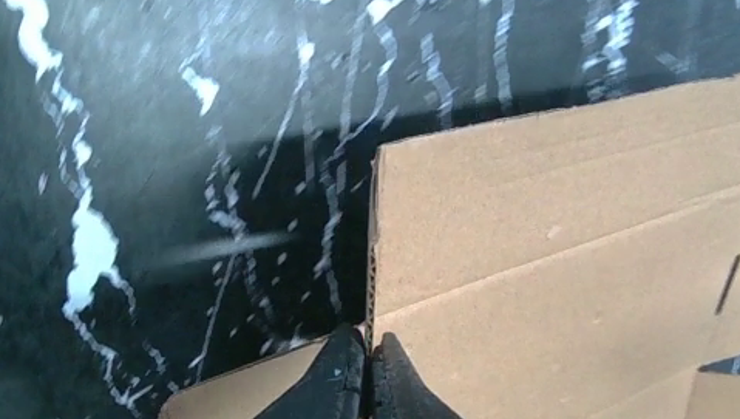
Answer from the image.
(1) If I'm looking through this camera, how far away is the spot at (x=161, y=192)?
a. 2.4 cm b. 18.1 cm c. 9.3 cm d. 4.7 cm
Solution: b.
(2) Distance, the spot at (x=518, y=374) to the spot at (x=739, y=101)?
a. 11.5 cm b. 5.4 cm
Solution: a.
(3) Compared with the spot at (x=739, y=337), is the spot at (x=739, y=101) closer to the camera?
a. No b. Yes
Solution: b.
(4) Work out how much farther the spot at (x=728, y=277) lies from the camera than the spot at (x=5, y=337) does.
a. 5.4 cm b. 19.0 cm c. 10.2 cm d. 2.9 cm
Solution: c.
